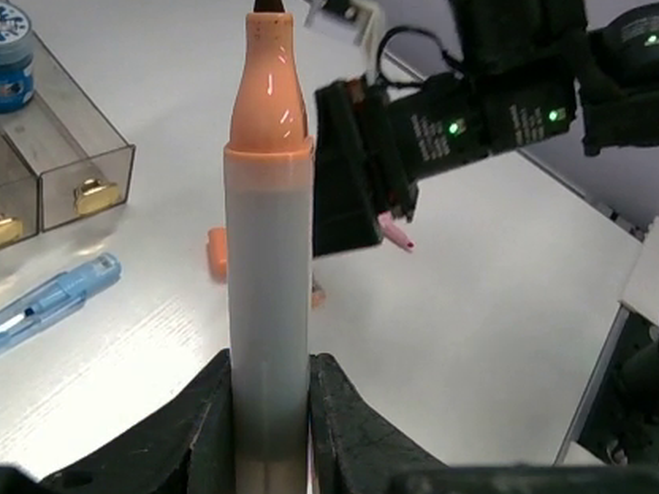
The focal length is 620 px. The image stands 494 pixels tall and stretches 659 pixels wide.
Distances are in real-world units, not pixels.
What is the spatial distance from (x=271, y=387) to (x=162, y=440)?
0.03 m

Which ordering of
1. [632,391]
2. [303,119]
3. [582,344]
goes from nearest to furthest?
[303,119] → [632,391] → [582,344]

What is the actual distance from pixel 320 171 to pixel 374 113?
48 mm

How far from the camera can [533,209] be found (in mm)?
725

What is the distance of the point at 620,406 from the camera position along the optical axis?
57.1 cm

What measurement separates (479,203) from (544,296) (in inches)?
5.00

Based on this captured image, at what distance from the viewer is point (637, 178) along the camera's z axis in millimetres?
791

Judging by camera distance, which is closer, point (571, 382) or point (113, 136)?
point (113, 136)

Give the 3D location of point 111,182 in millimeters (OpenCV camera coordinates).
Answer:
(-172, -50, 485)

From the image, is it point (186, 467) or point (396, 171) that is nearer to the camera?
point (186, 467)

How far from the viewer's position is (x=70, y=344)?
1.407 ft

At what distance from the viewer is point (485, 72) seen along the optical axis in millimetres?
375

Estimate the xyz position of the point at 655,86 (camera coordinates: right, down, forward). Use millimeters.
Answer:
(179, -88, 355)

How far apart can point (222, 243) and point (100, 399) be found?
0.16 metres

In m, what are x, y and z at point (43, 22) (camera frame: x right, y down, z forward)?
(-0.293, -0.229, 0.635)

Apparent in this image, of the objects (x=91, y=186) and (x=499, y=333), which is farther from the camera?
(x=499, y=333)

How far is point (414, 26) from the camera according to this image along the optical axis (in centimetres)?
84.4

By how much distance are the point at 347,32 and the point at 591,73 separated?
0.491 feet

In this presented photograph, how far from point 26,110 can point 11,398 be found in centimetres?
28.1

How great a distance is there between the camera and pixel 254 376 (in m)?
0.11

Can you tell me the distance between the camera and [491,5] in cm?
34.7

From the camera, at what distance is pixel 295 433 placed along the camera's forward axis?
0.298 feet

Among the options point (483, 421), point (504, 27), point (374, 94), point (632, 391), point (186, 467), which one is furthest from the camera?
point (632, 391)
